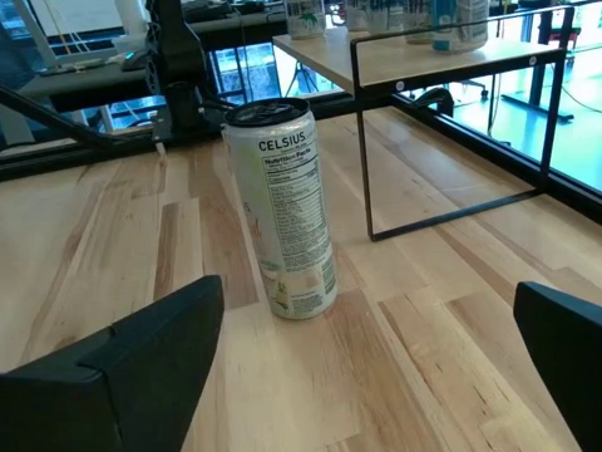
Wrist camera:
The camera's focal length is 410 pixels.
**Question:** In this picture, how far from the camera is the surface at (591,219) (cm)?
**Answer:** ~36.3 cm

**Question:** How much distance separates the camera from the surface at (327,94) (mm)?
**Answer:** ~779 mm

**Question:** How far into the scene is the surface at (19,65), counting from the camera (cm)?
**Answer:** ~237.2 cm

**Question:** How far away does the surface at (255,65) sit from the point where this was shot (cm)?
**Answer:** ~285.0 cm

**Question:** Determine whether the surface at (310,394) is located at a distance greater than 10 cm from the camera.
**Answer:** yep

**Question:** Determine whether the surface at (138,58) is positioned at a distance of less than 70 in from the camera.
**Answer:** yep

